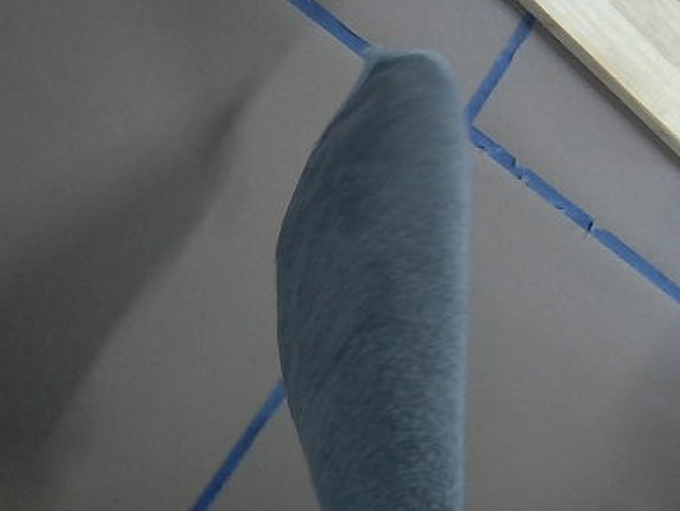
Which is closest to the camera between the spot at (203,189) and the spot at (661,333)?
the spot at (203,189)
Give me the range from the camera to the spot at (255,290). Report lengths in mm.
518 mm
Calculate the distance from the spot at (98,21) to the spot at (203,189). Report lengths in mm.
111 mm
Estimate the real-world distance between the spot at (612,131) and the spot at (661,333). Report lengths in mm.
163 mm
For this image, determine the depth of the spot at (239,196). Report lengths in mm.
504 mm
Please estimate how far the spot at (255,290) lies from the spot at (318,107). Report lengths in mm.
122 mm
